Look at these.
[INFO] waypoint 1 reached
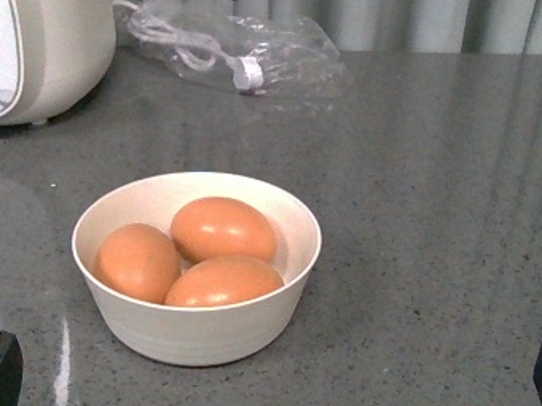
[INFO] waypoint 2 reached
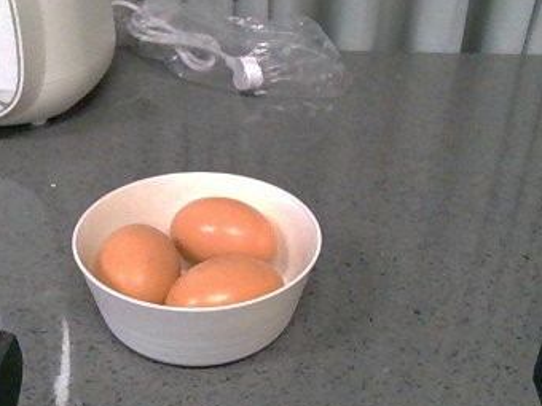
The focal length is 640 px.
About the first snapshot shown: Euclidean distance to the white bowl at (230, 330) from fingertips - 6.8 inches
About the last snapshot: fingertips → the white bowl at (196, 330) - 6.7 inches
